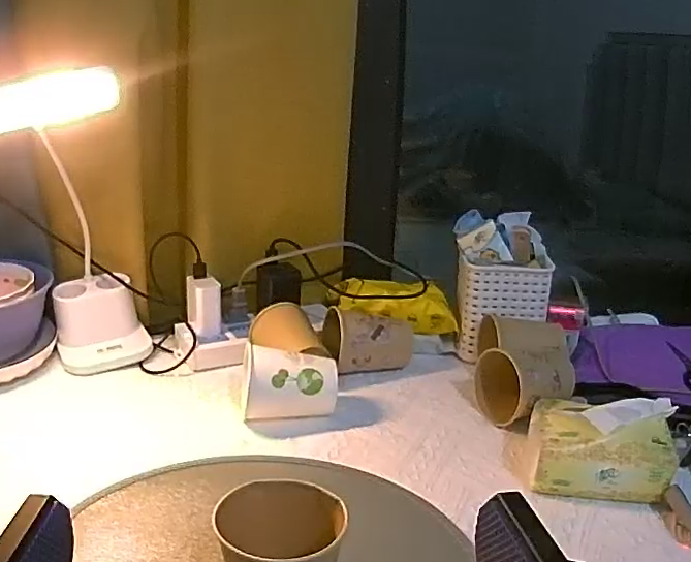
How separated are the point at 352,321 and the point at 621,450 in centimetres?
30.0

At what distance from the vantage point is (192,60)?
0.62 m

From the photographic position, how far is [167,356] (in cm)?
68.2

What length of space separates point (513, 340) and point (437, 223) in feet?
0.89

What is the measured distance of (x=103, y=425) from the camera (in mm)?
547

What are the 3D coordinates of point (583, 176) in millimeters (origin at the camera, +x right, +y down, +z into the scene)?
(362, -162, 914)

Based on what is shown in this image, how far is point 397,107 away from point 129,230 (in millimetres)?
346

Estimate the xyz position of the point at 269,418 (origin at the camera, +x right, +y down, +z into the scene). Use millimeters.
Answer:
(-70, 128, 578)

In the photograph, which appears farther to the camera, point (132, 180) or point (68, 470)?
point (132, 180)

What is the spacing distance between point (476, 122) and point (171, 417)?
1.784 ft

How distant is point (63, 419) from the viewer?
0.54 meters

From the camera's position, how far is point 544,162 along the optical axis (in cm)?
88.2

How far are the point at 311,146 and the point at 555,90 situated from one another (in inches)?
15.58

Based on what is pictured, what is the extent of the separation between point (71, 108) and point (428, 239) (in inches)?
19.86

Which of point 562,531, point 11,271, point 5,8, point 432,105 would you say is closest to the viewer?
point 562,531

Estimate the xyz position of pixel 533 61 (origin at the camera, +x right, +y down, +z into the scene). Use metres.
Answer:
(0.264, -0.304, 0.821)

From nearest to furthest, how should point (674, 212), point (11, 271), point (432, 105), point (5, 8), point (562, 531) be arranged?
1. point (562, 531)
2. point (5, 8)
3. point (11, 271)
4. point (432, 105)
5. point (674, 212)

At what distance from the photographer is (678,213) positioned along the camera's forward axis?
3.330 ft

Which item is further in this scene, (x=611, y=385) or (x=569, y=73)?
(x=569, y=73)

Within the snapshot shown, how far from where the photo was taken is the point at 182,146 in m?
0.67

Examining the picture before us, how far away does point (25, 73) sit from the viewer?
0.57 meters

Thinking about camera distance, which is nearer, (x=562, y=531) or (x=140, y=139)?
(x=562, y=531)

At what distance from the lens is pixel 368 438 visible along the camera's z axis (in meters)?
0.56
